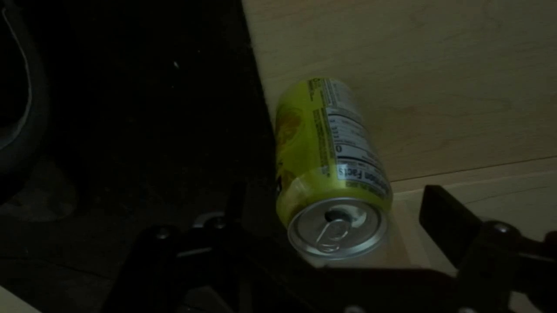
[request] Quick one: depth of point (317, 199)? [inches] Digits only.
[reply] 6.3
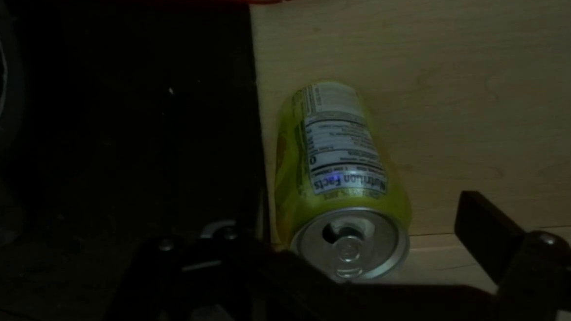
[request] Quick one: depth of point (225, 18)? [inches] Digits only.
[reply] 8.8
